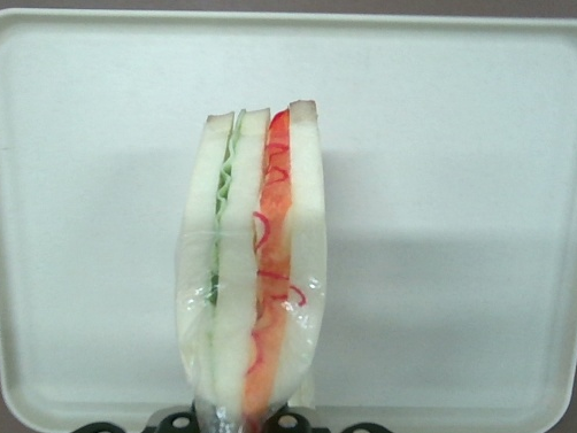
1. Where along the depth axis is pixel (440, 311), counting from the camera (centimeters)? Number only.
29.1
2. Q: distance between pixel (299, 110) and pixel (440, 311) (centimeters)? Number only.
18.2
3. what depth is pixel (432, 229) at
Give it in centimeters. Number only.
28.3
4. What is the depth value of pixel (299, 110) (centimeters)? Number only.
17.7
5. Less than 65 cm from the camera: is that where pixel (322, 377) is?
Yes.
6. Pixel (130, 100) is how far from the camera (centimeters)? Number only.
27.0
